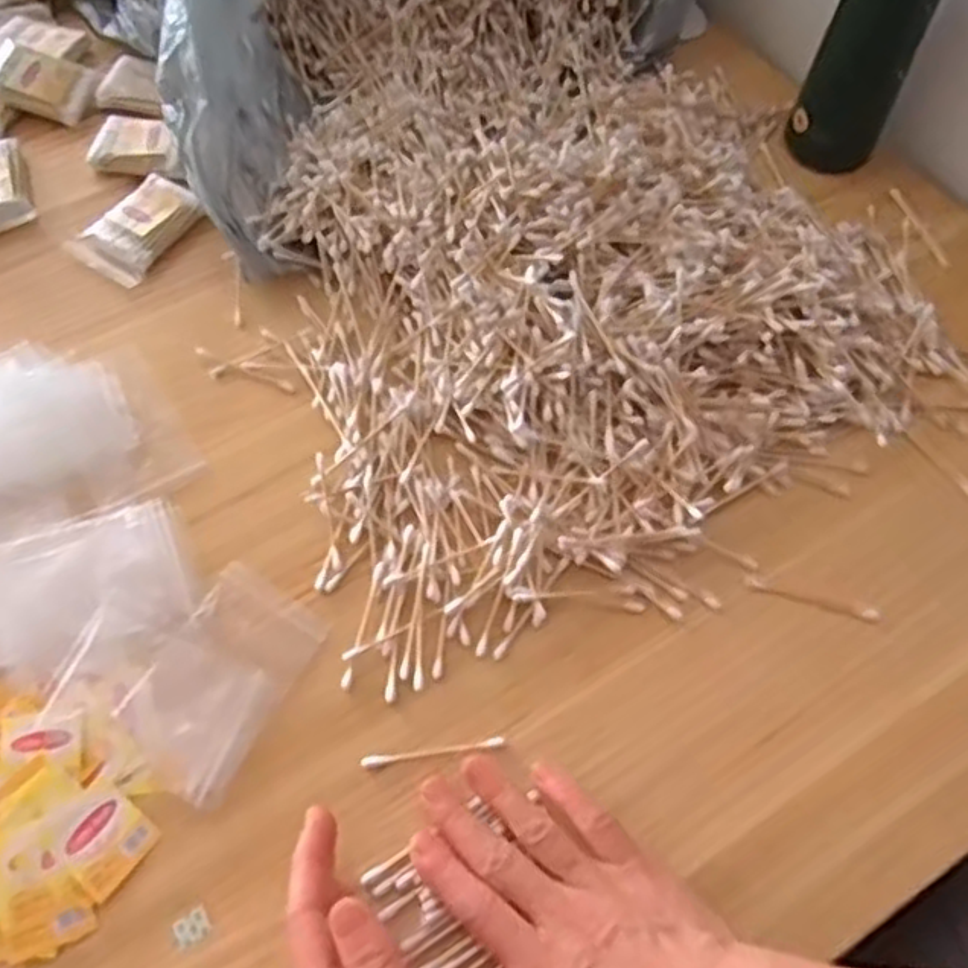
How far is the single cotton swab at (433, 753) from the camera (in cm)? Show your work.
Opposite edges: (359, 765), (507, 743)
Actual span ~ 7.2 cm
Span in pixels = sqrt((507 - 359)**2 + (765 - 743)**2) = 150 px
Focal length ~ 960 px
Distance = focal length * actual span / span in pixels = 960 * 7.2 / 150 = 46.1 cm
